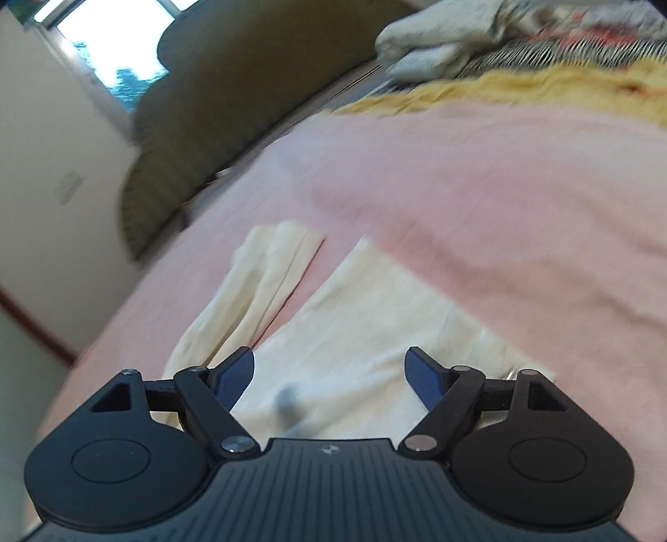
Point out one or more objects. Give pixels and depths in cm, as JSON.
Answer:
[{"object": "pants", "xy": [375, 325], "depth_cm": 18.1}, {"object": "yellow blanket", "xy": [500, 92], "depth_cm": 30.8}]

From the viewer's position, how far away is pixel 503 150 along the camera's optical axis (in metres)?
0.212

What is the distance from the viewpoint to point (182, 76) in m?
1.105

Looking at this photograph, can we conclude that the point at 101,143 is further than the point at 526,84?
Yes

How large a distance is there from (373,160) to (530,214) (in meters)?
0.204

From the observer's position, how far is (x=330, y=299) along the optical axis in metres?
0.216

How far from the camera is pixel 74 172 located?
3.556 ft

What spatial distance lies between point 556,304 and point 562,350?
0.025 meters

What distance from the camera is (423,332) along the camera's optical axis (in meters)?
0.160

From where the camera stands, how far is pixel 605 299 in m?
0.110

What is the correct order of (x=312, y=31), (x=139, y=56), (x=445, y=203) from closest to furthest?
(x=445, y=203)
(x=139, y=56)
(x=312, y=31)

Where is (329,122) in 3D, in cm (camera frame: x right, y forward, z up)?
(-1.1, 55.5, 31.1)

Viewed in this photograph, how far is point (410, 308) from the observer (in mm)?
174

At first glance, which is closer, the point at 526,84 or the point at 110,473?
the point at 110,473

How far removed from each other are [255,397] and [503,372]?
15.2 cm

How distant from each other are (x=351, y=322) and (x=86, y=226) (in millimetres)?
1650

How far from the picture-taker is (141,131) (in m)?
1.131

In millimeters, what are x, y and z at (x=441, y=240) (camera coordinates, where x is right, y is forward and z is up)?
(68, 193, 27)
